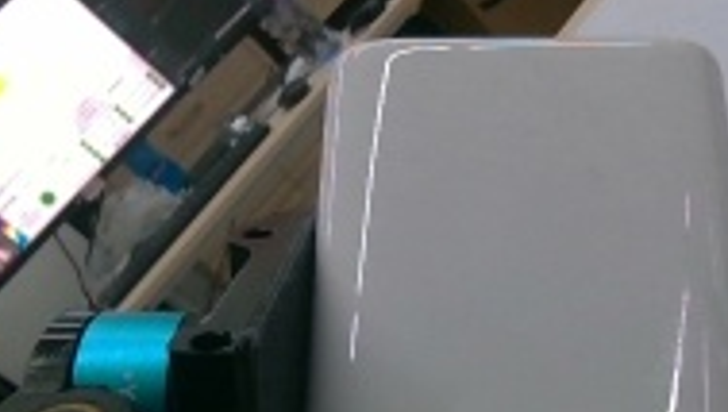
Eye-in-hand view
The plug @ (529, 267) from the spot at pixel (25, 179), distance in feet?
Answer:
5.7 feet
quick check: the plug @ (529, 267) or the spot at pixel (159, 105) closer to cam?
Answer:
The plug @ (529, 267)
Determine the distance from the spot at pixel (340, 5) to the spot at pixel (179, 179). [feet]
Answer:
3.5 feet
